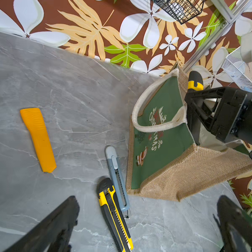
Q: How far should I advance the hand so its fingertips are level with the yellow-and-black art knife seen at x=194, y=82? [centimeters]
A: 20.7 cm
